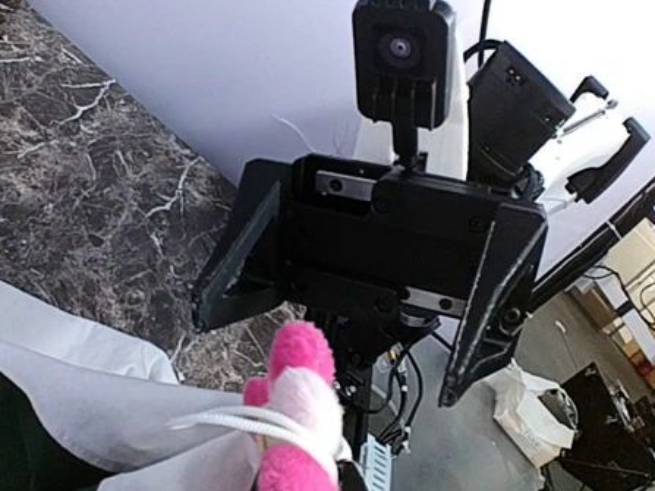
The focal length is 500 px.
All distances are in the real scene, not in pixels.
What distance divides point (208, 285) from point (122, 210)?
39.4 centimetres

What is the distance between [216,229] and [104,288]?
0.695ft

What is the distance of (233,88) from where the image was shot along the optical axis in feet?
2.364

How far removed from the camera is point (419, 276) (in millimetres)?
214

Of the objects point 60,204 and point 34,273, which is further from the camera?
point 60,204

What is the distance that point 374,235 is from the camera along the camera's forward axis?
214 millimetres

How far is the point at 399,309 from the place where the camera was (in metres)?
0.218

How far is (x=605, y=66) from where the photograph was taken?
2.057 ft

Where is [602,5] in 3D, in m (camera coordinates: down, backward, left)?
(-0.334, -0.589, -0.401)

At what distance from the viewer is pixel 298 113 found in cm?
72.5

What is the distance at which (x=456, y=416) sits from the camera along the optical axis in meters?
0.731

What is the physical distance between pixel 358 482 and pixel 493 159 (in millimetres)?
210

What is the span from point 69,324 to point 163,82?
0.495m

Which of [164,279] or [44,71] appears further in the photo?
[44,71]

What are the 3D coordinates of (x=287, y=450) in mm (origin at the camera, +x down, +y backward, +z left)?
(34, -79, 6)

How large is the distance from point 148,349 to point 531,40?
62.2 centimetres

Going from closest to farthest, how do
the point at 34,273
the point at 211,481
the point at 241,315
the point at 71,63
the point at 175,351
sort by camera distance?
the point at 211,481, the point at 241,315, the point at 34,273, the point at 175,351, the point at 71,63

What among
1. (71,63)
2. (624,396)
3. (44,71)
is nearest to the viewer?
(44,71)

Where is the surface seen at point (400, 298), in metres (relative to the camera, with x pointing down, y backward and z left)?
(0.023, -0.219, -0.032)

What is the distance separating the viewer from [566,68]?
639mm

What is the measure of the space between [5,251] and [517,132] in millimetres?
386

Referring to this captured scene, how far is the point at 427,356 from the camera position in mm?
793

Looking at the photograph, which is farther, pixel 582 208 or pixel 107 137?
pixel 582 208
